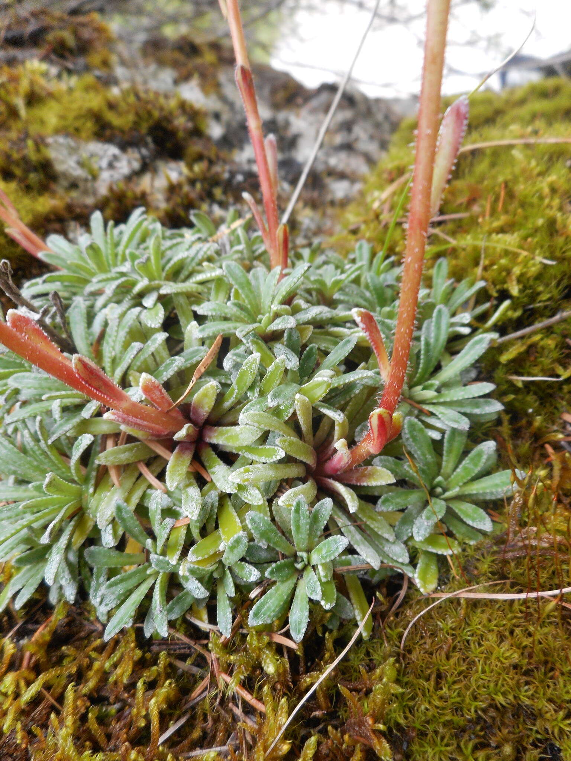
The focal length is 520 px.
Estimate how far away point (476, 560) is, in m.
0.09
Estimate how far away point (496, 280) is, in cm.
12.2
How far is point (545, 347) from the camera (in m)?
0.11
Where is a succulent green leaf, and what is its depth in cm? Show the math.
Position in the image: (486, 487)
Opposite edges: (442, 495), (511, 482)
Apparent span = √((511 − 442)² + (495 − 482)²) = 70 px
Actual span ≈ 1.3 cm
Distance = focal length × actual span / apparent span = 520 × 1.3 / 70 = 9.7 cm
